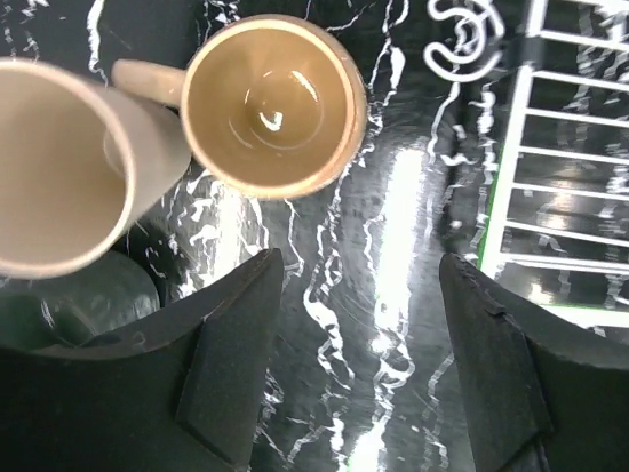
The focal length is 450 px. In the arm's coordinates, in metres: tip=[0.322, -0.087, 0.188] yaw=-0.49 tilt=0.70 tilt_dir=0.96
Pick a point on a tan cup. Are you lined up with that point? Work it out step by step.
Tan cup: at (272, 106)
Spot straight below the gripper: (339, 186)
Gap right in the picture ≈ -0.045 m
Gap up in the picture ≈ 0.054 m
Picture right, in the arm's axes = (cos(yaw), sin(yaw)) = (cos(-0.49), sin(-0.49)) = (0.882, -0.471)
Picture up, in the arm's axes = (-sin(yaw), cos(yaw)) = (0.471, 0.882)
Move = gap right × picture right + gap up × picture up = -0.045 × (0.882, -0.471) + 0.054 × (0.471, 0.882) = (-0.014, 0.069) m
Target = tip + move = (0.322, -0.087) + (-0.014, 0.069) = (0.308, -0.018) m
Length of the move = √((-0.014)² + 0.069²) = 0.070 m
Lined up (within 0.02 m)? 0.070 ≥ 0.02, so no
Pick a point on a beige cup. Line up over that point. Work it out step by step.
Beige cup: at (57, 169)
Spot straight below the gripper: (339, 186)
Gap right in the picture ≈ -0.155 m
Gap up in the picture ≈ 0.018 m
Picture right, in the arm's axes = (cos(yaw), sin(yaw)) = (cos(-0.49), sin(-0.49)) = (0.882, -0.471)
Picture up, in the arm's axes = (-sin(yaw), cos(yaw)) = (0.471, 0.882)
Move = gap right × picture right + gap up × picture up = -0.155 × (0.882, -0.471) + 0.018 × (0.471, 0.882) = (-0.128, 0.089) m
Target = tip + move = (0.322, -0.087) + (-0.128, 0.089) = (0.194, 0.002) m
Length of the move = √((-0.128)² + 0.089²) = 0.156 m
Lined up to begin with (within 0.02 m)? 0.156 ≥ 0.02, so no
